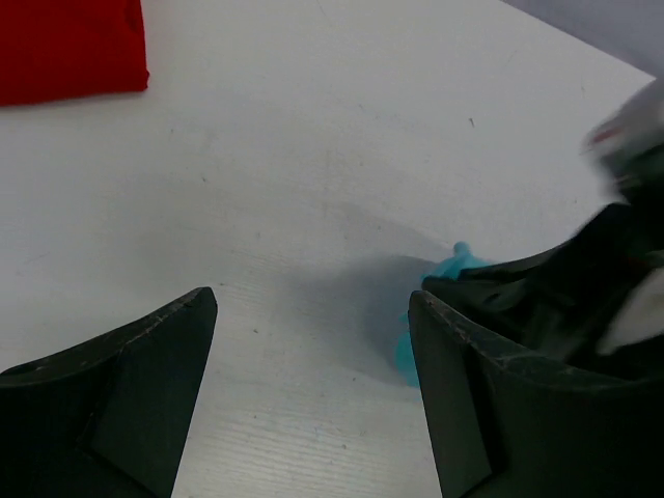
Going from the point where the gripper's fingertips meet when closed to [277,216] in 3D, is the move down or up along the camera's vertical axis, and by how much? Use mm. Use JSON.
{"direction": "up", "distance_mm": 49}

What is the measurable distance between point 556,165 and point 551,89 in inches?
3.70

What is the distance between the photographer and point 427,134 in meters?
0.414

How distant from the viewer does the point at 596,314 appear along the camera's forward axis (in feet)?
0.471

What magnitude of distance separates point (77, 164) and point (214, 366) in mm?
193

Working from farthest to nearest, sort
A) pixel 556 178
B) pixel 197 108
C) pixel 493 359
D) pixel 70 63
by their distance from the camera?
1. pixel 556 178
2. pixel 197 108
3. pixel 70 63
4. pixel 493 359

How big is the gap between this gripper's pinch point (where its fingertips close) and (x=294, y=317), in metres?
0.202

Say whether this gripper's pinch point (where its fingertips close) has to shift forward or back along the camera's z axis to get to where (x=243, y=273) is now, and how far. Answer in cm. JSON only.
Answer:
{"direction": "forward", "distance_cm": 19.2}

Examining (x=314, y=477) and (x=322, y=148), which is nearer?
(x=314, y=477)

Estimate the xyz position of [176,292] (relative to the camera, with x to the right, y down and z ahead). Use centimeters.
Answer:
(-11.8, 3.1, 32.4)

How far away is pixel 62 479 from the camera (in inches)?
2.79

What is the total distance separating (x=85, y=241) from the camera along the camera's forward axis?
31.2 centimetres

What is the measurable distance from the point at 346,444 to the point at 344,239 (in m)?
0.176

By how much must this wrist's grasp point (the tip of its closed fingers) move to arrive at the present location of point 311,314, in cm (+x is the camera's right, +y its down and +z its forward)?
(-0.5, 3.7, 20.2)

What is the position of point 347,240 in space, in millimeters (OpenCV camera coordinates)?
(21, -12, 371)

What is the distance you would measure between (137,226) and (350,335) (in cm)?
19.9

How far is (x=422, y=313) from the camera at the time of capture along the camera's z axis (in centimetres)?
12.9

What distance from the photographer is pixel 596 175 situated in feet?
1.539

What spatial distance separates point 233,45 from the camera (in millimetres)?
372

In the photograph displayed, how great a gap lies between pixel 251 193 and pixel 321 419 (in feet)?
0.658

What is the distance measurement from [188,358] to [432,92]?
1.285 ft

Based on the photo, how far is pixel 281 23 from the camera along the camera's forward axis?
0.389 metres

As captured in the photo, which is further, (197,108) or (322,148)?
(322,148)

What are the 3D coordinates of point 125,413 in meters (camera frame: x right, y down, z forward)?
(-0.043, 0.035, 0.087)

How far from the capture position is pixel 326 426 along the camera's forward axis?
1.112ft

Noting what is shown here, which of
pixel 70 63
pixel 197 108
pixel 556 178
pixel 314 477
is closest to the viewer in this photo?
pixel 70 63

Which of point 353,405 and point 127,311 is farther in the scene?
point 353,405
